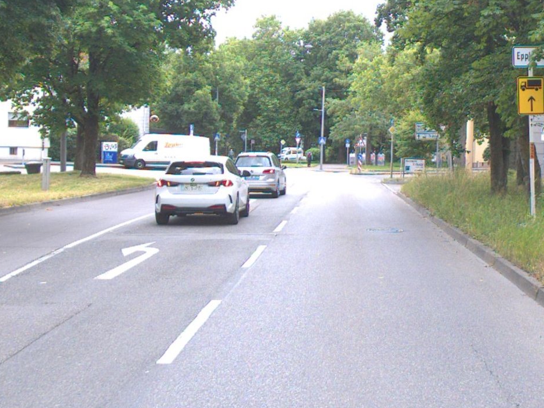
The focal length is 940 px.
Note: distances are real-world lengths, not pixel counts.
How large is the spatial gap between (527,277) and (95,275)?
5580mm

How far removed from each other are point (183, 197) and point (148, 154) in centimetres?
5002

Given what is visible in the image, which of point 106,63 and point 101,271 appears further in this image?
point 106,63

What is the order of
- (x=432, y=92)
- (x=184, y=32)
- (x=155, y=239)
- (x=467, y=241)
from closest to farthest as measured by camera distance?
(x=467, y=241), (x=155, y=239), (x=432, y=92), (x=184, y=32)

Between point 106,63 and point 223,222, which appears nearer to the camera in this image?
point 223,222

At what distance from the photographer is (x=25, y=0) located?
19.8 metres

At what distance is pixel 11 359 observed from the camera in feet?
24.6

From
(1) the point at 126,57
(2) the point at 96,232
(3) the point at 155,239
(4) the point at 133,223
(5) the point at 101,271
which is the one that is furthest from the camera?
(1) the point at 126,57

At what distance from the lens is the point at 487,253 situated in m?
14.2

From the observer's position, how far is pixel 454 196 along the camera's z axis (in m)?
22.8

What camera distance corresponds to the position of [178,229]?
785 inches

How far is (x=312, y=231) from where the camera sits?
19066 millimetres

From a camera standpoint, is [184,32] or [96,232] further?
[184,32]

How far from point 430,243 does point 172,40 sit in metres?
24.8

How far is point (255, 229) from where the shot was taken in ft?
64.7

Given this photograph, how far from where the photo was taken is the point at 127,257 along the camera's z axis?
14.6m

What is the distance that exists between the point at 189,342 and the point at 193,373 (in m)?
1.10

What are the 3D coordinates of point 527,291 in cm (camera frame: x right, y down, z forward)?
(299, 99, 1084)

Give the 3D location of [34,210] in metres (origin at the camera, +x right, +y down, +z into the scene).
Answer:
(-6.30, 0.14, 25.92)

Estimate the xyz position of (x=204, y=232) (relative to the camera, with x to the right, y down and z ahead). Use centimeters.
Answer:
(-132, 53, 1890)

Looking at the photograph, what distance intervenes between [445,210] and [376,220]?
1.82m

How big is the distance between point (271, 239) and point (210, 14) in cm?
2522

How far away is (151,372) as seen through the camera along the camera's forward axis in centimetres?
691
